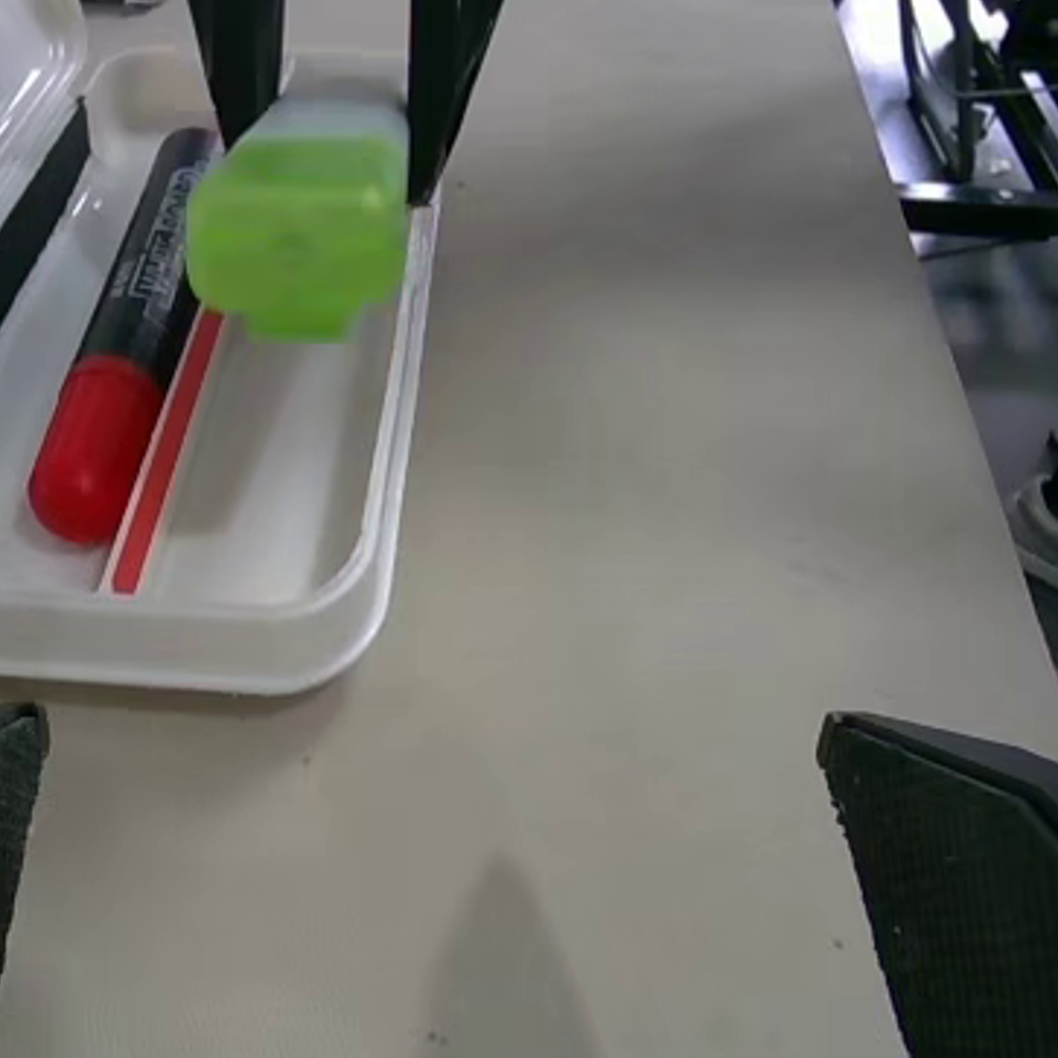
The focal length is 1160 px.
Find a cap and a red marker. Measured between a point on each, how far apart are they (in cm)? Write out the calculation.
Cap: at (298, 222), depth ≈ 14.3 cm
Red marker: at (112, 322), depth ≈ 18.7 cm
Gap across the image ≈ 3.3 cm
Depth gap = 18.7 − 14.3 = 4.4 cm
Straight-line distance = √(gap across the image² + depth gap²) = √(3.3² + 4.4²) = 5.5 cm
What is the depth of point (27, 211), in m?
0.22
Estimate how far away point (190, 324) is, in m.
0.19
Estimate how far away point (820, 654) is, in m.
0.17
